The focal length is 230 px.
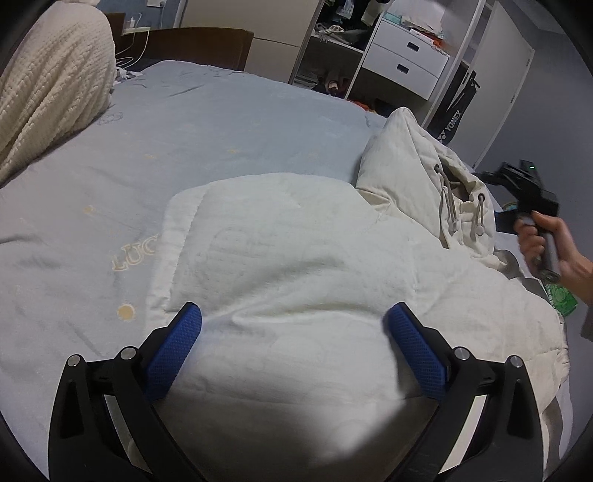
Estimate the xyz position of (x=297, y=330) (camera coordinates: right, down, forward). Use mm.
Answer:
(1, 43, 107)

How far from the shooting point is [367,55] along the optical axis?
99.0 cm

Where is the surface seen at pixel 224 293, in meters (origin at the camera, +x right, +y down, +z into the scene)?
(-0.038, 0.026, 0.115)

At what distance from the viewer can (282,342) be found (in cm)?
10.1

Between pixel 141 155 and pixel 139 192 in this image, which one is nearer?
pixel 139 192

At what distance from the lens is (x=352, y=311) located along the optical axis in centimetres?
11.7

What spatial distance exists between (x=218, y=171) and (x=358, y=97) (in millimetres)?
1771

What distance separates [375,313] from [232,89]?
64.2 centimetres

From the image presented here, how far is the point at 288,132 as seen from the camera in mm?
372

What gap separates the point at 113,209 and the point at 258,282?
16.6 centimetres

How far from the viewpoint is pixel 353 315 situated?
0.381 ft

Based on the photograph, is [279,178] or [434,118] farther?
[434,118]

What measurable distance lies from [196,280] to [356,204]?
138 mm

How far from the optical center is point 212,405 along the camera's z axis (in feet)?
0.243

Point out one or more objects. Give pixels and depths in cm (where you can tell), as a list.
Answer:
- knitted cream blanket [52, 85]
- cream hoodie [282, 252]: 12.9 cm
- black bag [453, 111]: 125.6 cm
- big bed [230, 122]: 34.6 cm
- hood [414, 163]: 23.2 cm

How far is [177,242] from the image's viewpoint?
0.429 feet

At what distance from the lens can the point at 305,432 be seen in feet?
0.233

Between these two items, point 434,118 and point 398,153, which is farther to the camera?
point 434,118
